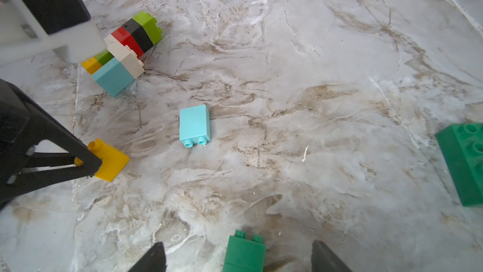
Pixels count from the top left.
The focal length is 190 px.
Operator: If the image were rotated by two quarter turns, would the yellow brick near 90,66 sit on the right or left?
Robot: Right.
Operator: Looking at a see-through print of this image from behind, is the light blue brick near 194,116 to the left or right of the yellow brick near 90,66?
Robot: Left.
